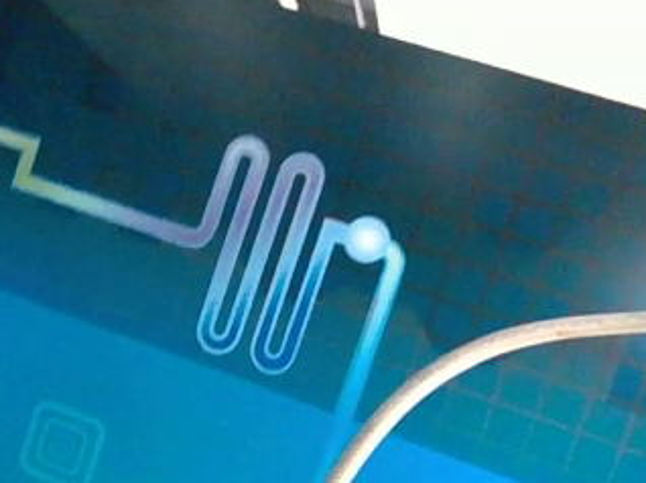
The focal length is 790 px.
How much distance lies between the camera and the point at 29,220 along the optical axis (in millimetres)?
750

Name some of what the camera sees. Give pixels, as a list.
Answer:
- white cable [423, 378]

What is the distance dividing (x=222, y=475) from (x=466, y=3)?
2.832 metres

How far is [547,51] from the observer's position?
3.423 meters

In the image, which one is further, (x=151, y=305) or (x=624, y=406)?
(x=151, y=305)

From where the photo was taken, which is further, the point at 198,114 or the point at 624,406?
the point at 198,114

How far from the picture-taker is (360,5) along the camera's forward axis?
3.674 metres

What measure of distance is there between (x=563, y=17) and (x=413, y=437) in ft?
9.038

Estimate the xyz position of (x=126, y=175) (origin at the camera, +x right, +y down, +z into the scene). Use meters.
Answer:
(-0.185, -0.062, 0.741)

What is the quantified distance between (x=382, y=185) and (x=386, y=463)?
246mm

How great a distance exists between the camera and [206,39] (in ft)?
2.429

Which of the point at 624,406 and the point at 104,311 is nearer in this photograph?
the point at 624,406

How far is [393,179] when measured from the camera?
0.710 m

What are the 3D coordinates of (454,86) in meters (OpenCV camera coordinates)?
(0.113, -0.135, 0.709)

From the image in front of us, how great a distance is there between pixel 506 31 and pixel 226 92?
2.832 m

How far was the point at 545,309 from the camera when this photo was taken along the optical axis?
2.253 ft

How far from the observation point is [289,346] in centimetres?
71.2

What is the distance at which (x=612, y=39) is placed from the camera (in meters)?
3.175
